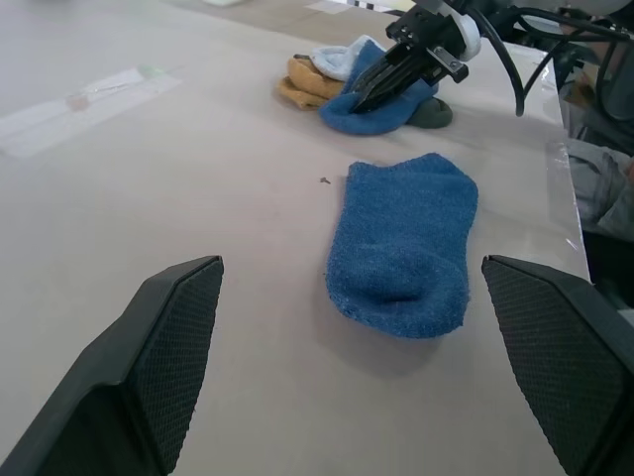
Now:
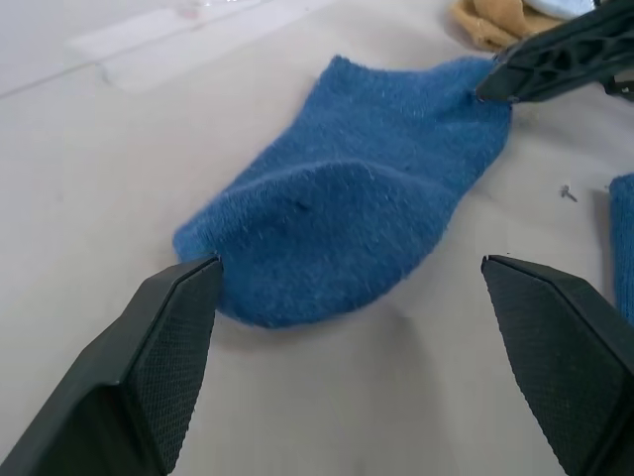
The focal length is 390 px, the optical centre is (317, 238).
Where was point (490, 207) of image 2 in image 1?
[279, 195]
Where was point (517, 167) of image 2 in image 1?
[302, 170]
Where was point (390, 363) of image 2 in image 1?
hidden
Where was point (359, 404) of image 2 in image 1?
hidden
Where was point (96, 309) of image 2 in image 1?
[4, 282]
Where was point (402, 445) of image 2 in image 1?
hidden
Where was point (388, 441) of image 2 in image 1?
hidden
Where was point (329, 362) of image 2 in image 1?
hidden
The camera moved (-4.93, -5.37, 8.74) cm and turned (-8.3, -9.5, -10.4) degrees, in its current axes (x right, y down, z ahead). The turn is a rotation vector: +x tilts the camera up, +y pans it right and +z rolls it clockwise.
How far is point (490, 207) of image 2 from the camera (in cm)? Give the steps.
Same point in image 1: (279, 195)
Lens distortion: small
With the camera's turn undone = (279, 195) rotated by (8.3, 9.5, 10.4) degrees = (357, 136)
Shift in x = 357 - 490 = -133 px
Pixels from centre = 357 - 317 = 40 px
Depth = (focal length * move right - pixels from centre * move ahead) / shift = (390 * (-4.93) - 40 * 8.74) / (-133) = (-1922.7 - 349.6) / (-133) = -2272.3 / (-133) = 17.1 cm
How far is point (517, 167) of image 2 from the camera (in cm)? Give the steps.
Same point in image 1: (302, 170)
Lens distortion: small
With the camera's turn undone = (302, 170) rotated by (8.3, 9.5, 10.4) degrees = (386, 113)
Shift in x = 386 - 517 = -131 px
Pixels from centre = 386 - 317 = 69 px
Depth = (focal length * move right - pixels from centre * move ahead) / shift = (390 * (-4.93) - 69 * 8.74) / (-131) = (-1922.7 - 603.06) / (-131) = -2525.76 / (-131) = 19.3 cm
